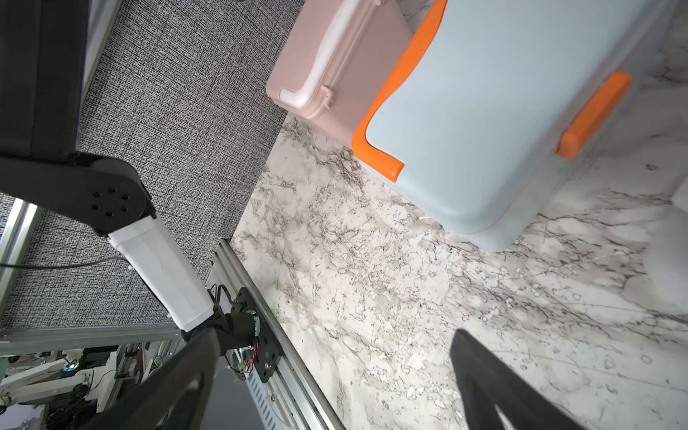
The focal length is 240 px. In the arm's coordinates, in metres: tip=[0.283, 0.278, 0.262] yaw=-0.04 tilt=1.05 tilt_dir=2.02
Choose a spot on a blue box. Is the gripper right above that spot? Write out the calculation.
Blue box: pixel (502, 112)
Going straight down, the gripper lands at: (476, 331)
Error right in the image: about 0.076 m
Error up in the image: about 0.139 m
Image right, in the arm's axes = (cos(yaw), sin(yaw)) = (cos(-0.04), sin(-0.04)) = (0.999, -0.040)
Image up, in the arm's axes = (-sin(yaw), cos(yaw)) = (0.040, 0.999)
Move = error right * image right + error up * image up = 0.076 * (0.999, -0.040) + 0.139 * (0.040, 0.999) = (0.081, 0.136) m
New position = tip + move = (0.283, 0.278) + (0.081, 0.136) = (0.364, 0.414) m
Length of the move = sqrt(0.081^2 + 0.136^2) = 0.158 m
Lined up (within 0.02 m)? 0.158 >= 0.02, so no
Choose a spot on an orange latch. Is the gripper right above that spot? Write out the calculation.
Orange latch: pixel (591, 115)
Going straight down, the gripper lands at: (476, 331)
Error right in the image: about 0.118 m
Error up in the image: about 0.121 m
Image right, in the arm's axes = (cos(yaw), sin(yaw)) = (cos(-0.04), sin(-0.04)) = (0.999, -0.040)
Image up, in the arm's axes = (-sin(yaw), cos(yaw)) = (0.040, 0.999)
Move = error right * image right + error up * image up = 0.118 * (0.999, -0.040) + 0.121 * (0.040, 0.999) = (0.123, 0.116) m
New position = tip + move = (0.283, 0.278) + (0.123, 0.116) = (0.406, 0.394) m
Length of the move = sqrt(0.123^2 + 0.116^2) = 0.169 m
Lined up (within 0.02 m)? 0.169 >= 0.02, so no
